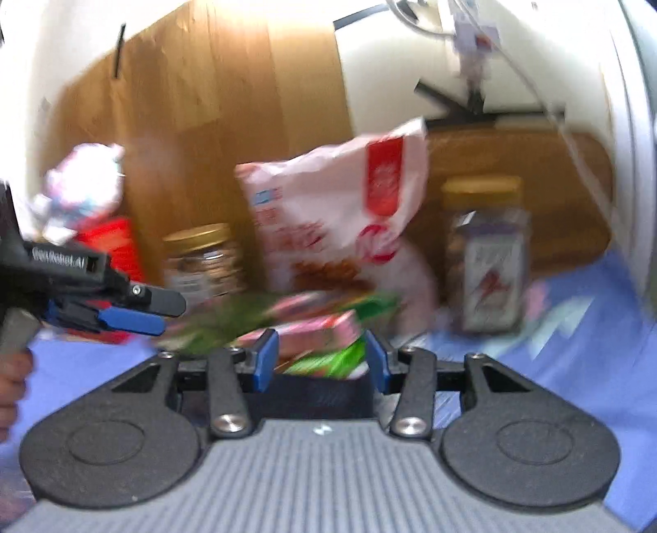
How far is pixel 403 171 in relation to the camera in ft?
1.046

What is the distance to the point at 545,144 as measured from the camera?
0.296 m

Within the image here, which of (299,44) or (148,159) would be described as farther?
(148,159)

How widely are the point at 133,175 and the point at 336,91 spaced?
1.243 feet

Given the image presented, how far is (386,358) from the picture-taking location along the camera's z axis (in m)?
0.096

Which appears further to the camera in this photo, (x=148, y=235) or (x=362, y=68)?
(x=148, y=235)

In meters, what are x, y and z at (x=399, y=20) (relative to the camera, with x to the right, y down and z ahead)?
(0.107, -0.326, 0.304)

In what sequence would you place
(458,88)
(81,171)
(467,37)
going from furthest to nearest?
(81,171), (458,88), (467,37)

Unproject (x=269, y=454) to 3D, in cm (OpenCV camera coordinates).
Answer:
(-0.9, 3.5, 4.8)

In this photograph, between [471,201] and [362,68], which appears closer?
[471,201]

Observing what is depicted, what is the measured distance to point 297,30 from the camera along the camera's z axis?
1.085 feet

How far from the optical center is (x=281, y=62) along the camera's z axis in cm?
35.1

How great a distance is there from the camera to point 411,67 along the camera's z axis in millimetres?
325

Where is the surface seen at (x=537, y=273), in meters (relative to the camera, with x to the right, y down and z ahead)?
(0.306, 0.016, 0.352)

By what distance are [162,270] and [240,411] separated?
524mm

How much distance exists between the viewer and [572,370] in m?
0.186

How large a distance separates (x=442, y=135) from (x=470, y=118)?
0.160 ft

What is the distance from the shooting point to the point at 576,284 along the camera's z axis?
0.294 m

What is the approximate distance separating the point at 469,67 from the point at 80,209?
576mm

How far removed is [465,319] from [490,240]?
0.090 m

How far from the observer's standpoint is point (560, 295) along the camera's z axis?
0.958 ft

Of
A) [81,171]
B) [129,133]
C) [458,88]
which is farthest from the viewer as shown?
[129,133]

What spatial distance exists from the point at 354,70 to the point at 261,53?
0.133 metres
